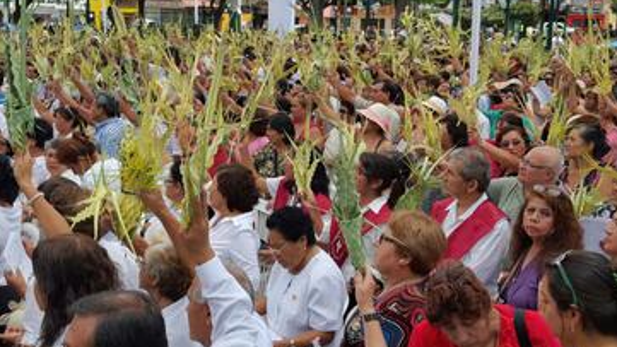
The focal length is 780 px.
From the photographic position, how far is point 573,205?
3.76 m

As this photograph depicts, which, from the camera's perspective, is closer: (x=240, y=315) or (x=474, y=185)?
(x=240, y=315)

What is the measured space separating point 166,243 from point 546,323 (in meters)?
1.39

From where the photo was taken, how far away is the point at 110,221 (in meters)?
3.49

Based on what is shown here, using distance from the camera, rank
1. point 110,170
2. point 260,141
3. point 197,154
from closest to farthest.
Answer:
point 197,154
point 110,170
point 260,141

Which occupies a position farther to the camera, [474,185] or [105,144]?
[105,144]

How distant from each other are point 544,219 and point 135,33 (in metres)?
8.44

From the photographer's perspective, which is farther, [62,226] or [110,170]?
[110,170]

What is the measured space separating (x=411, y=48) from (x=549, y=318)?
9896mm

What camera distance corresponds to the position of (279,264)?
355 cm

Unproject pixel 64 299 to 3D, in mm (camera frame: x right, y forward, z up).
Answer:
(-811, 2568, -419)

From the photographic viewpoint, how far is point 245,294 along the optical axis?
2463 millimetres

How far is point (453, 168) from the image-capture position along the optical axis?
4.14 m

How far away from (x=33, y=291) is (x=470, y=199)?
2.31m

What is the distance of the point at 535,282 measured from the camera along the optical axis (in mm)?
3445

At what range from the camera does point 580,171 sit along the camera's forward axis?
16.6ft

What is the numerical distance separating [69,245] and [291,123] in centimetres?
320

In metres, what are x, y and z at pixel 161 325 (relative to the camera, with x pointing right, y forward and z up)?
(-0.38, 2.04, -0.40)

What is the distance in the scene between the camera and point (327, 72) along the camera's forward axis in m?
8.73

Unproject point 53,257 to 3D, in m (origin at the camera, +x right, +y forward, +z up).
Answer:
(-0.86, 2.60, -0.28)

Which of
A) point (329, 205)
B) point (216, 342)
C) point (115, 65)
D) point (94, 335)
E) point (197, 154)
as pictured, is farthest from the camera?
point (115, 65)

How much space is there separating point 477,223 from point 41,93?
253 inches

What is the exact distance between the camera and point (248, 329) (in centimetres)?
245
